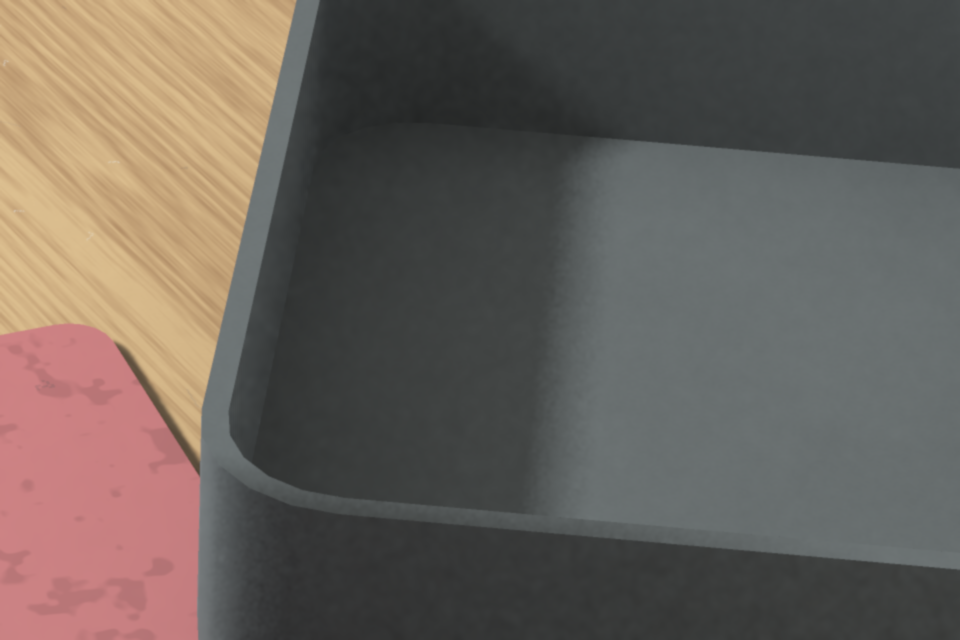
Query: The spot at (538, 248) is how far from the camera, in cm? Answer in JSON.
Result: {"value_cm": 77}
Query: distance from camera to the spot at (40, 174), in cm? Answer in JSON.
Result: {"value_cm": 80}
Query: Need to know the nearer one: the spot at (903, 280) or the spot at (219, 559). Answer in JSON.
Result: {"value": "spot at (219, 559)"}
Query: Does the camera see the spot at (246, 494) at a greater distance than the spot at (669, 294)? Answer in JSON.
Result: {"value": false}
Query: How far do you reckon the spot at (669, 294) is from the spot at (40, 174), in cm? Answer in JSON.
Result: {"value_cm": 13}
Query: How far is the spot at (361, 107) from me, looking through this camera, in cm? Answer in JSON.
Result: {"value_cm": 80}
Query: What's the as-the-crow-flies distance from the spot at (219, 559) to the spot at (246, 494), in cm? Answer in JSON.
Result: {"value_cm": 2}
